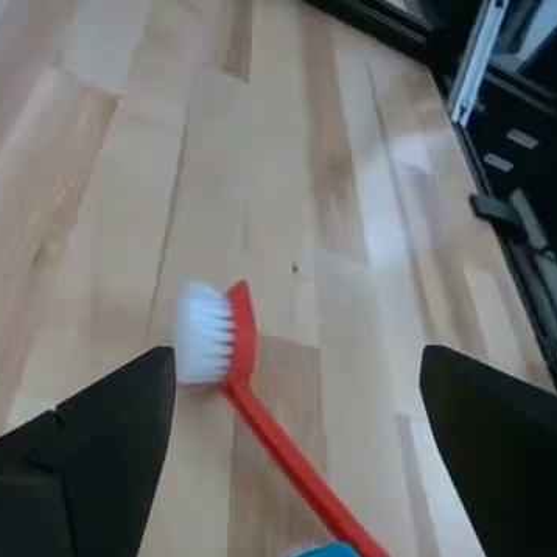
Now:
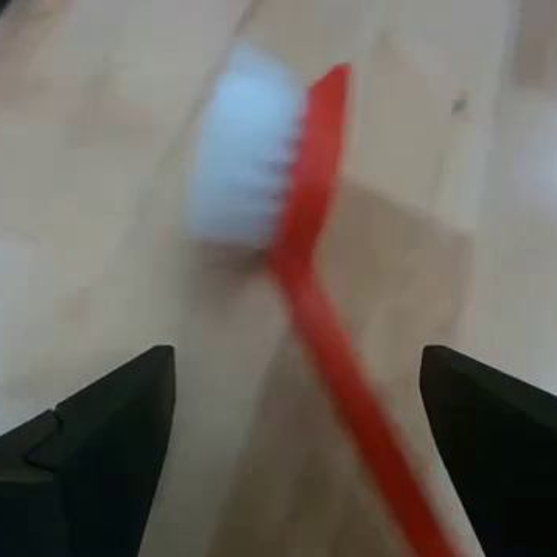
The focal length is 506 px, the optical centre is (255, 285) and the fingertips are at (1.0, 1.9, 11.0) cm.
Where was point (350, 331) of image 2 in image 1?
[268, 416]
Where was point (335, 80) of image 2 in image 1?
[242, 290]
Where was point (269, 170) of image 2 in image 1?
[219, 344]
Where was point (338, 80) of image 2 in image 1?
[244, 290]
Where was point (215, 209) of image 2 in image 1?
[190, 367]
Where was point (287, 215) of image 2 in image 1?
[233, 365]
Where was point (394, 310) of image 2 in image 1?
[287, 399]
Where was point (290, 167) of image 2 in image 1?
[229, 341]
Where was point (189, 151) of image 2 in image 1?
[156, 325]
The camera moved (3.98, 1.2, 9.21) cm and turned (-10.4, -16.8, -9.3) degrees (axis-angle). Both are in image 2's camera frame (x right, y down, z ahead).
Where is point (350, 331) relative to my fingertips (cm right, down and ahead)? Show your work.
Same point in image 1: (268, 416)
Lens distortion: small
With the camera's turn undone = (268, 416) rotated by (10.4, 16.8, 9.3) degrees = (404, 338)
Parallax in x = 404 − 350 = 54 px
Pixels from centre = 404 − 255 = 149 px
Depth = (focal length × move right − pixels from centre × move ahead) / parallax = (506 × 3.98 − 149 × 9.21) / 54 = (2013.88 − 1372.29) / 54 = 641.59 / 54 = 11.9 cm
Right of the camera = (x − centre x) × depth / focal length = (350 − 255) × 11.9 / 506 = 2.2 cm
Down from the camera = (y − centre y) × depth / focal length = (331 − 285) × 11.9 / 506 = 1.1 cm
Offset = (right, down, depth) − fingertips = (2.2, 1.1, 11.9) − (1.0, 1.9, 11.0) = (1.2, -0.8, 0.9) cm
Between the fingers? maybe
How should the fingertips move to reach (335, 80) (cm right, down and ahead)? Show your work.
Same point in image 1: (242, 290)
Lens distortion: small
With the camera's turn undone = (242, 290) rotated by (10.4, 16.8, 9.3) degrees = (402, 206)
Parallax in y = 206 − 80 = 126 px
Pixels from centre = 206 − 285 = -79 px
Depth = (focal length × move down − pixels from centre × move ahead) / parallax = (506 × 1.2 − (-79) × 9.21) / 126 = (607.2 − (-727.59)) / 126 = 1334.79 / 126 = 10.6 cm
Right of the camera = (x − centre x) × depth / focal length = (335 − 255) × 10.6 / 506 = 1.7 cm
Down from the camera = (y − centre y) × depth / focal length = (80 − 285) × 10.6 / 506 = -4.3 cm
Offset = (right, down, depth) − fingertips = (1.7, -4.3, 10.6) − (1.0, 1.9, 11.0) = (0.7, -6.2, -0.4) cm
Between the fingers? no
